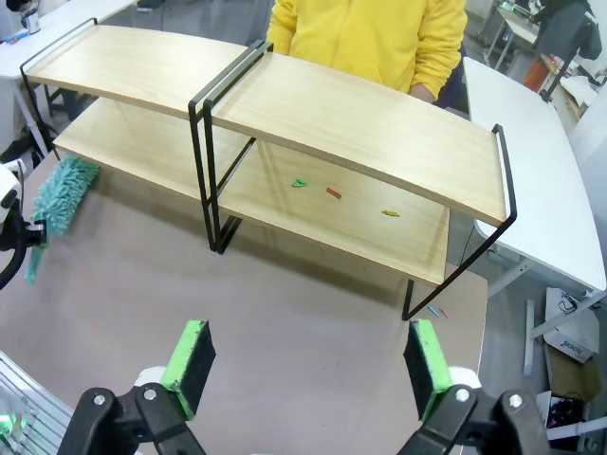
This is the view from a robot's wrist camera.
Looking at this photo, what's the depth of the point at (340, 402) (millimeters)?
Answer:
548 millimeters
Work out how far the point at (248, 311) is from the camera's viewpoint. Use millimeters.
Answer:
616 millimeters
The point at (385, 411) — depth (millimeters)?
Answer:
546 millimeters
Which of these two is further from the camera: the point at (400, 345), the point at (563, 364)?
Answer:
The point at (563, 364)
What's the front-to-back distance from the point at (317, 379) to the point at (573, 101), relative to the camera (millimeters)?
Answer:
937 millimeters
